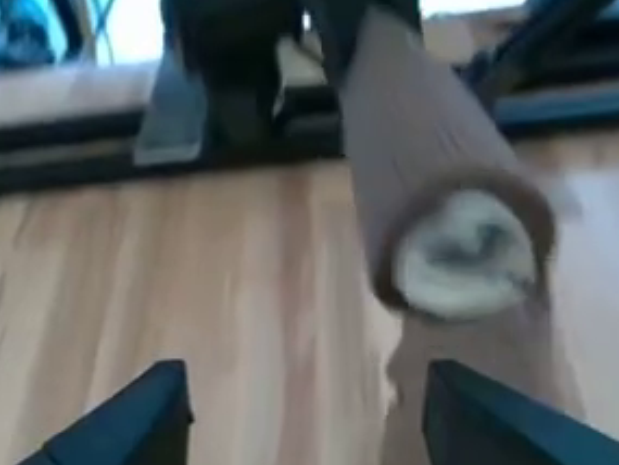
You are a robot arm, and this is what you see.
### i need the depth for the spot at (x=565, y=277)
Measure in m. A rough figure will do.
0.42 meters

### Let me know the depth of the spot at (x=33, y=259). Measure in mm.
481 millimeters

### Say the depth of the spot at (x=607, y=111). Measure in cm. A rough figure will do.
49 centimeters

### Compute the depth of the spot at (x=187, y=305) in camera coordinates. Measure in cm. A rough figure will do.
44 centimeters

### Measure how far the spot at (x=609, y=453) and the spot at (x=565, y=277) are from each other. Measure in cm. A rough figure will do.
36 centimeters

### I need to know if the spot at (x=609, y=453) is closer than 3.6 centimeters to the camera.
no

